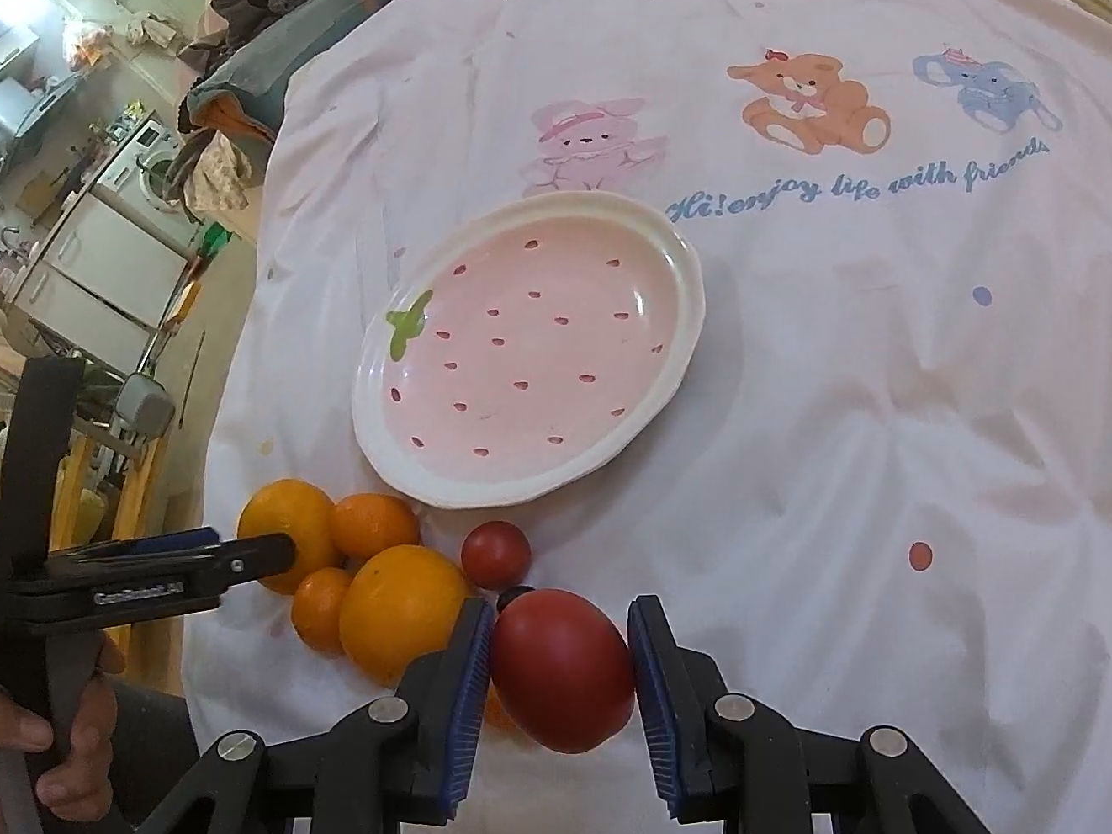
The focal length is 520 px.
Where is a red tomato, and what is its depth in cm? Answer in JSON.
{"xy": [561, 663], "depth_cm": 10.1}
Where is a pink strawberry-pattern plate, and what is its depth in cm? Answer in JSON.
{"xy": [528, 347], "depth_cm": 27.9}
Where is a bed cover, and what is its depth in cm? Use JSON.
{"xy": [939, 488], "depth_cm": 16.2}
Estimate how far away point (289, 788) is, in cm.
6.1
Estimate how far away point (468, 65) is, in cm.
43.0
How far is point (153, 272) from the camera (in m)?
1.842
